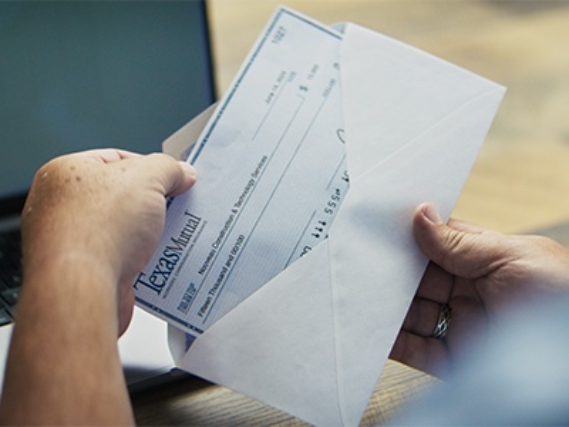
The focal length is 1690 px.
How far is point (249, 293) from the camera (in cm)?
104.3
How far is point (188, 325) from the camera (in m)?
1.04
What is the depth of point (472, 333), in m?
1.10
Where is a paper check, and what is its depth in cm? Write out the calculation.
Location: (256, 180)
Edge pixels: (182, 328), (327, 29)
Size in the image = √((327 - 182)² + (328 - 29)²) = 332 px
Real size ≈ 21.0 cm
Distance from the camera = focal length × real size / size in the image = 1690 × 21.0 / 332 = 106.9 cm
